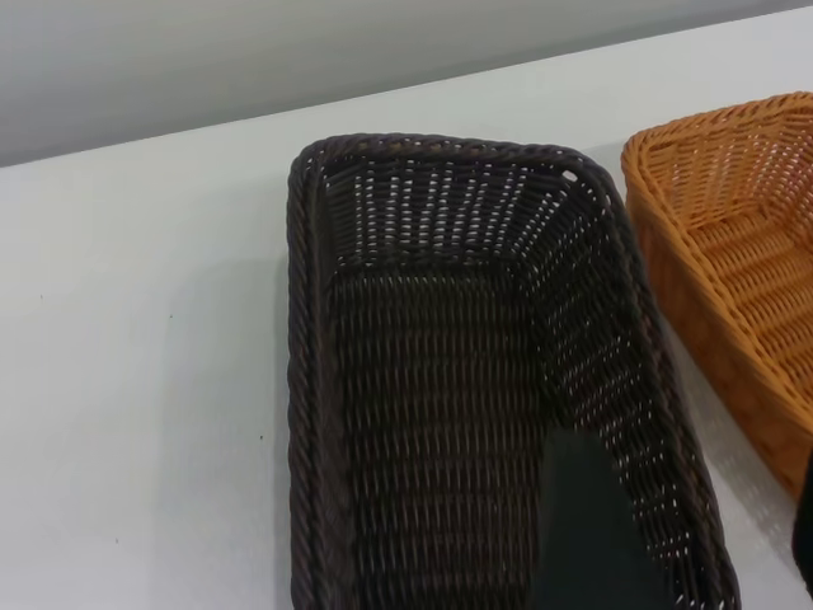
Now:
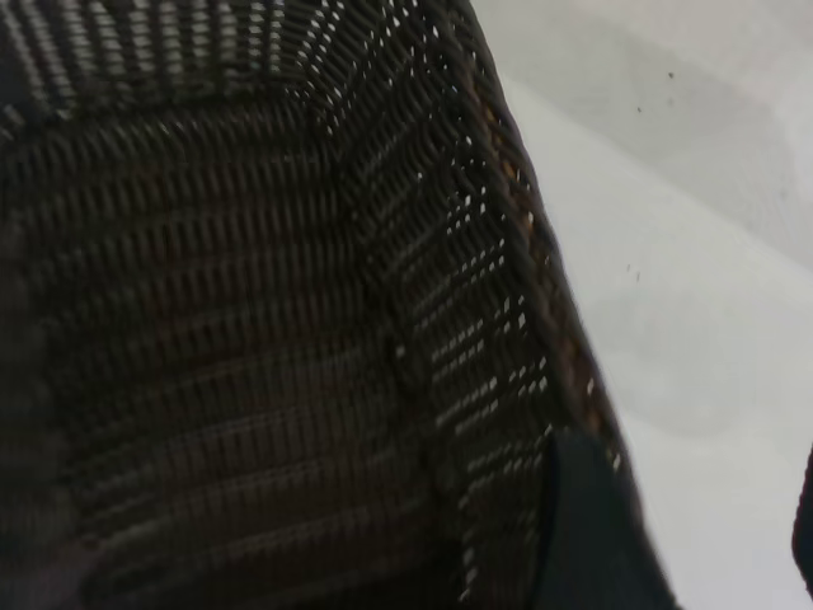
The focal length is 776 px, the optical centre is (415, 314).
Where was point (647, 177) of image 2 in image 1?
hidden
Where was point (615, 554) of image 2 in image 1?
on the gripper
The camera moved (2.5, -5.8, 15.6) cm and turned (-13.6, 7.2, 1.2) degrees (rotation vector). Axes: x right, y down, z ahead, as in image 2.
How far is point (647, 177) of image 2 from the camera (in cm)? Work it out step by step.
Same point in image 1: hidden, so can't triangulate
Depth by eye ≈ 40.2 cm
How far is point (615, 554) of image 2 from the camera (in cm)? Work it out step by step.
Same point in image 1: it moves with the camera, so can't triangulate
Depth by eye ≈ 8.8 cm
